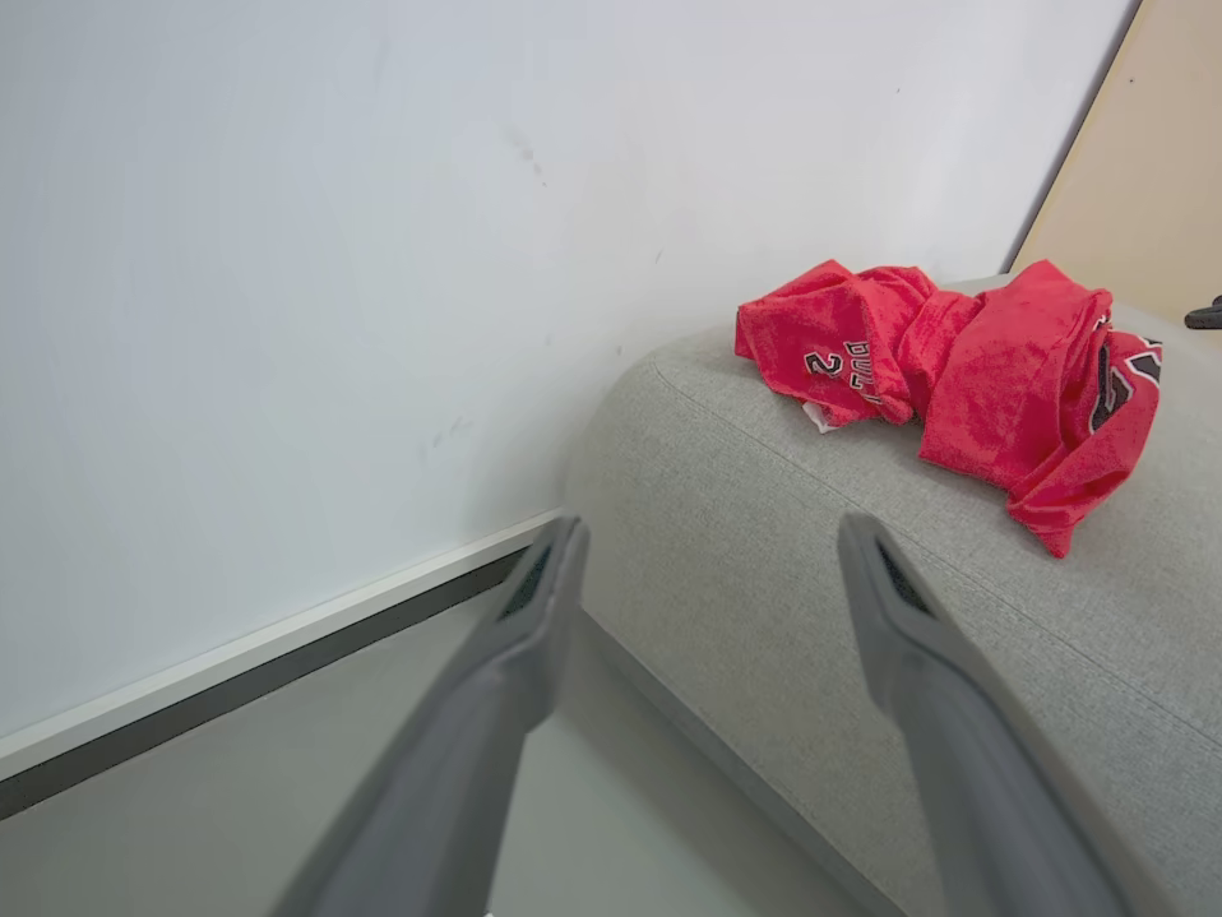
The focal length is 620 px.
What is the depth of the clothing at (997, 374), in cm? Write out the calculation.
Physical span ≈ 23.4 cm
Edge pixels: (814, 268), (1138, 457)
Apparent span = sqrt((1138 - 814)^2 + (457 - 268)^2) = 375 px
Depth = focal length * physical span / apparent span = 620 * 23.4 / 375 = 38.7 cm
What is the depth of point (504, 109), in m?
0.417
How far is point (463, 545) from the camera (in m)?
0.620
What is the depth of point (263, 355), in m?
0.383
